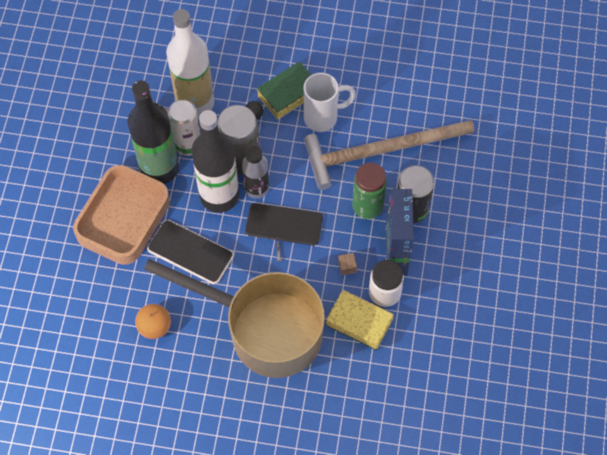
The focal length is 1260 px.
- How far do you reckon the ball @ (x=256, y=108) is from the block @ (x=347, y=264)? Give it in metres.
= 0.37
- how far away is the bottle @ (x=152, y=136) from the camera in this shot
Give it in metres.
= 2.28
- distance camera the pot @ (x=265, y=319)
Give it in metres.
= 2.33
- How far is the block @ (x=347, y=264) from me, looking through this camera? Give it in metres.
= 2.34
